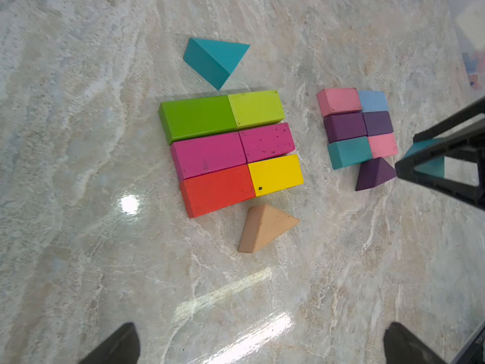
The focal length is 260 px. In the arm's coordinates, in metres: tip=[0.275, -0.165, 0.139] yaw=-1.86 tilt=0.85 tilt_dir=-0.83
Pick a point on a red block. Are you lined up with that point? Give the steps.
Red block: at (213, 191)
Going straight down, the gripper lands at: (182, 289)
Gap right in the picture ≈ 0.017 m
Gap up in the picture ≈ 0.073 m
Picture right, in the arm's axes = (cos(yaw), sin(yaw)) = (cos(-1.86), sin(-1.86)) = (-0.285, -0.958)
Picture up, in the arm's axes = (-sin(yaw), cos(yaw)) = (0.958, -0.285)
Move = gap right × picture right + gap up × picture up = 0.017 × (-0.285, -0.958) + 0.073 × (0.958, -0.285) = (0.065, -0.037) m
New position = tip + move = (0.275, -0.165) + (0.065, -0.037) = (0.340, -0.202) m
Length of the move = √(0.065² + (-0.037)²) = 0.075 m
Lined up (within 0.02 m)? 0.075 ≥ 0.02, so no
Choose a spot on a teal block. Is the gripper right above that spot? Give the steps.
Teal block: at (213, 58)
Going straight down, the gripper lands at: (182, 289)
Gap right in the picture ≈ 0.007 m
Gap up in the picture ≈ 0.176 m
Picture right, in the arm's axes = (cos(yaw), sin(yaw)) = (cos(-1.86), sin(-1.86)) = (-0.285, -0.958)
Picture up, in the arm's axes = (-sin(yaw), cos(yaw)) = (0.958, -0.285)
Move = gap right × picture right + gap up × picture up = 0.007 × (-0.285, -0.958) + 0.176 × (0.958, -0.285) = (0.167, -0.057) m
New position = tip + move = (0.275, -0.165) + (0.167, -0.057) = (0.442, -0.222) m
Length of the move = √(0.167² + (-0.057)²) = 0.176 m
Lined up (within 0.02 m)? 0.176 ≥ 0.02, so no
